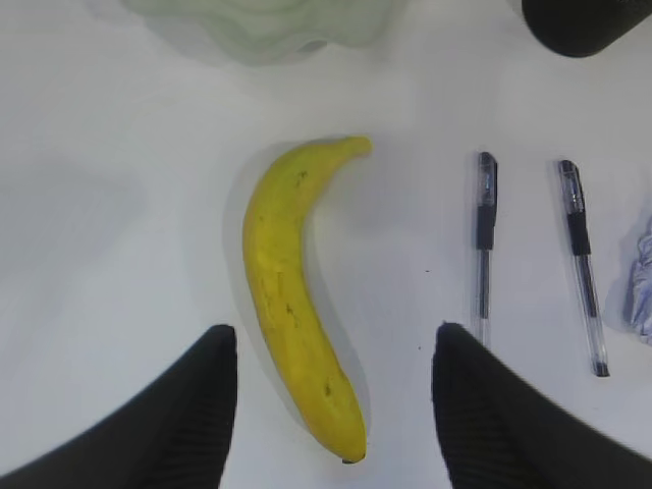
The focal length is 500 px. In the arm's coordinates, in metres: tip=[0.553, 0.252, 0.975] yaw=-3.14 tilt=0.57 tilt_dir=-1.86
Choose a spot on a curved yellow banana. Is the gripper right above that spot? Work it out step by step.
Curved yellow banana: at (296, 295)
Where the gripper would land: (278, 334)
Error right in the picture ≈ 0.009 m
Error up in the picture ≈ 0.022 m
Picture right, in the arm's axes = (cos(yaw), sin(yaw)) = (cos(-3.14), sin(-3.14)) = (-1.000, -0.002)
Picture up, in the arm's axes = (-sin(yaw), cos(yaw)) = (0.002, -1.000)
Move = error right × picture right + error up × picture up = 0.009 × (-1.000, -0.002) + 0.022 × (0.002, -1.000) = (-0.009, -0.022) m
New position = tip + move = (0.553, 0.252) + (-0.009, -0.022) = (0.544, 0.230) m
Distance to move = √((-0.009)² + (-0.022)²) = 0.024 m
Lined up (within 0.02 m)? 0.024 ≥ 0.02, so no
